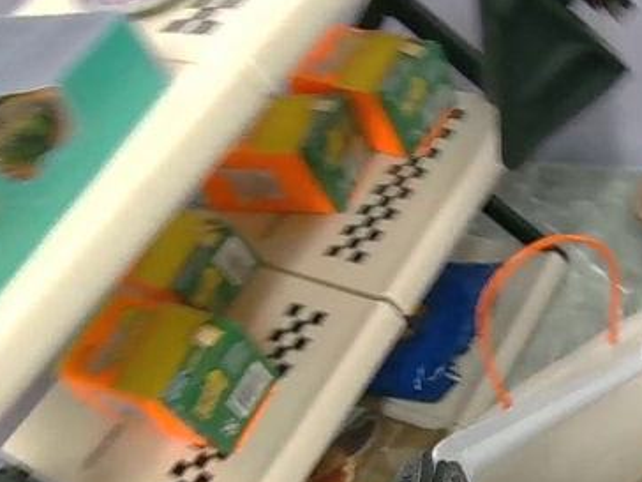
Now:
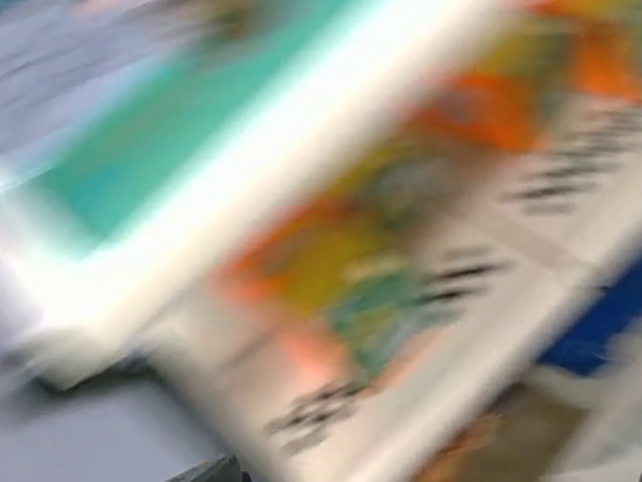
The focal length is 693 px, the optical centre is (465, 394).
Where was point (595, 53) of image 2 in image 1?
[360, 119]
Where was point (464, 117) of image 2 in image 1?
[258, 194]
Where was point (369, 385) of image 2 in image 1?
[218, 453]
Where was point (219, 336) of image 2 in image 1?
[64, 444]
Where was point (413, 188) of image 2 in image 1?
[224, 266]
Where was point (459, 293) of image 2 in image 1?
[285, 350]
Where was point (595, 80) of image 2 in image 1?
[367, 142]
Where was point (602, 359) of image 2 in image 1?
[440, 383]
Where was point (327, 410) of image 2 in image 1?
out of view
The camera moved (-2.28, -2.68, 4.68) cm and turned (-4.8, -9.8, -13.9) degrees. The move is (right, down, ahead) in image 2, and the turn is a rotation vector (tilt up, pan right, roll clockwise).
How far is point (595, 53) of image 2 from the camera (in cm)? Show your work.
Same point in image 1: (360, 119)
Lens distortion: small
Without the rotation = (360, 119) rotated by (4.8, 9.8, 13.9) degrees = (555, 47)
Parallax in x = 555 - 595 = -40 px
Pixels from centre = 555 - 465 = 90 px
Depth = (focal length * move right - pixels from centre * move ahead) / parallax = (693 * (-2.28) - 90 * 4.68) / (-40) = (-1580.04 - 421.2) / (-40) = -2001.24 / (-40) = 50.0 cm
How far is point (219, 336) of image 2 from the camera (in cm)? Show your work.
Same point in image 1: (64, 444)
Lens distortion: small
Without the rotation = (64, 444) rotated by (4.8, 9.8, 13.9) degrees = (214, 308)
Parallax in y = 308 - 336 = -28 px
Pixels from centre = 308 - 394 = -86 px
Depth = (focal length * move down - pixels from centre * move ahead) / parallax = (693 * (-2.68) - (-86) * 4.68) / (-28) = (-1857.24 - (-402.48)) / (-28) = -1454.76 / (-28) = 52.0 cm
